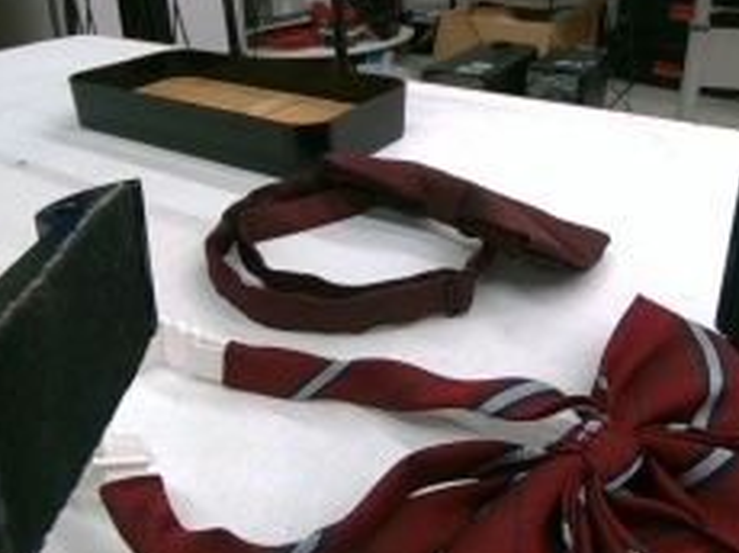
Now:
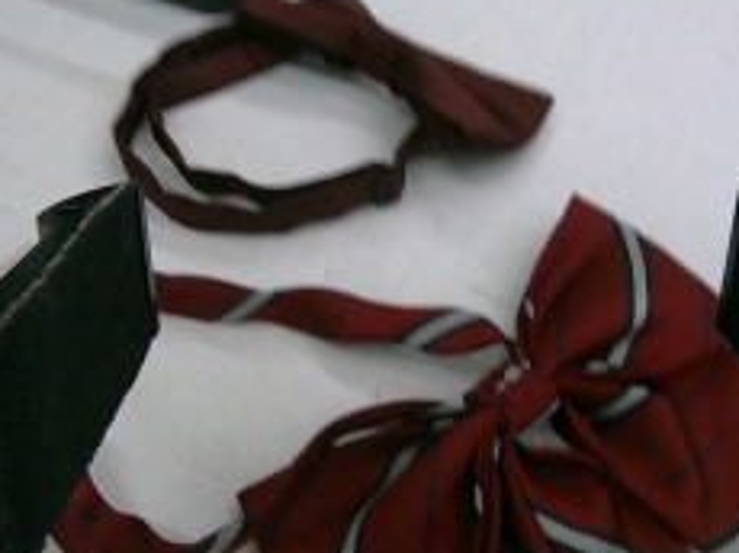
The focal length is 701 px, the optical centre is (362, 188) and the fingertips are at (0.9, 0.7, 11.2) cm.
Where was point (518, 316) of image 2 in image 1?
[593, 389]
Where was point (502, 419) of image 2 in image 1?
[585, 466]
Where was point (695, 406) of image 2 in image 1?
out of view
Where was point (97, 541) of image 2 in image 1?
out of view
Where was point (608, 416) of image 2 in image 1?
[696, 476]
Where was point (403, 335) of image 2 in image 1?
[475, 404]
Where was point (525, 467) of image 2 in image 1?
[614, 511]
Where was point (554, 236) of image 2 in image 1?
[622, 325]
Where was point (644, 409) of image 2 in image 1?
[732, 471]
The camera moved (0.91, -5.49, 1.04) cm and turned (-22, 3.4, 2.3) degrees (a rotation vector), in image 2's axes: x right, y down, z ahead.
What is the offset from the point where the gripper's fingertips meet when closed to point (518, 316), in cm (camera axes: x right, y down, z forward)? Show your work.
In image 1: (593, 389)
Lens distortion: small
With the camera's turn undone = (593, 389) rotated by (22, -3.4, -2.3) degrees = (543, 105)
Shift in y = 105 − 316 = -211 px
Pixels from centre = 105 − 188 = -83 px
Depth = (focal length × move down − pixels from centre × move ahead) ÷ shift = (701 × (-5.49) − (-83) × 1.04) ÷ (-211) = (-3848.49 − (-86.32)) ÷ (-211) = -3762.17 ÷ (-211) = 17.8 cm
Right of the camera = (x − centre x) × depth ÷ focal length = (518 − 362) × 17.8 ÷ 701 = 4.0 cm
Down from the camera = (y − centre y) × depth ÷ focal length = (316 − 188) × 17.8 ÷ 701 = 3.3 cm
From the fingertips = (right, down, depth) − fingertips = (4.0, 3.3, 17.8) − (0.9, 0.7, 11.2) = (3.1, 2.6, 6.6) cm
Between the fingers? no
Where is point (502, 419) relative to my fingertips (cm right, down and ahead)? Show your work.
In image 1: (585, 466)
Lens distortion: small
With the camera's turn undone = (585, 466) rotated by (22, -3.4, -2.3) degrees = (531, 174)
Shift in y = 174 − 419 = -245 px
Pixels from centre = 174 − 188 = -14 px
Depth = (focal length × move down − pixels from centre × move ahead) ÷ shift = (701 × (-5.49) − (-14) × 1.04) ÷ (-245) = (-3848.49 − (-14.56)) ÷ (-245) = -3833.93 ÷ (-245) = 15.6 cm
Right of the camera = (x − centre x) × depth ÷ focal length = (502 − 362) × 15.6 ÷ 701 = 3.1 cm
Down from the camera = (y − centre y) × depth ÷ focal length = (419 − 188) × 15.6 ÷ 701 = 5.1 cm
From the fingertips = (right, down, depth) − fingertips = (3.1, 5.1, 15.6) − (0.9, 0.7, 11.2) = (2.2, 4.4, 4.4) cm
Between the fingers? no
